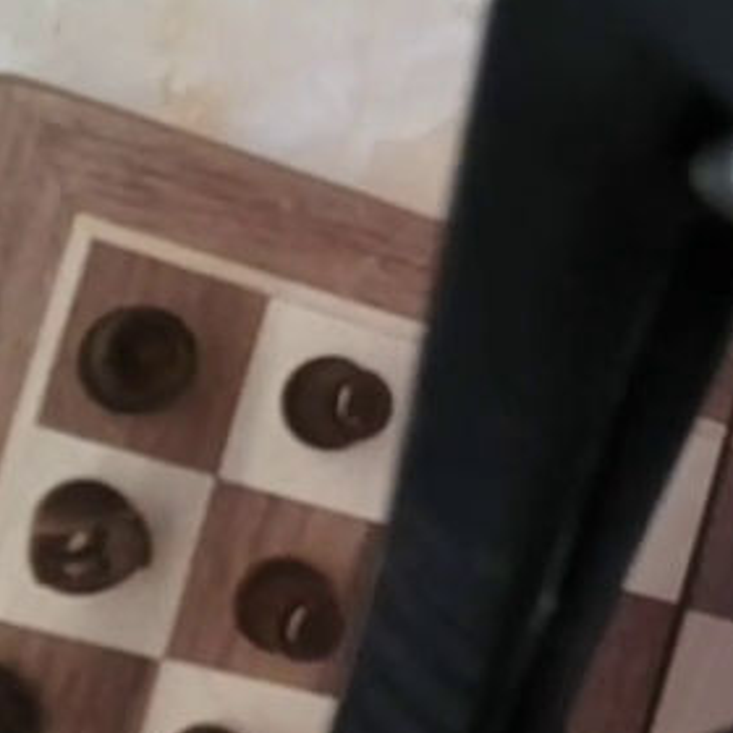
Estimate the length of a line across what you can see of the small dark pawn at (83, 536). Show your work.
Real span: about 1.6 cm
Endpoints: (32, 536), (150, 536)
Span in pixels = 150 - 32 = 118 px
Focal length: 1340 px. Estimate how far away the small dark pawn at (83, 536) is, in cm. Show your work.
Distance = focal length * real span / span in pixels = 1340 * 1.6 / 118 = 18.2 cm
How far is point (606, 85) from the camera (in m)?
0.07
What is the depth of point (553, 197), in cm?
6.9
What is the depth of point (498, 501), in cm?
7.8
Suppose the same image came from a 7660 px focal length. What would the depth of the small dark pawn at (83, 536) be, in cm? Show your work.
Distance = focal length * real span / span in pixels = 7660 * 1.6 / 118 = 103.9 cm
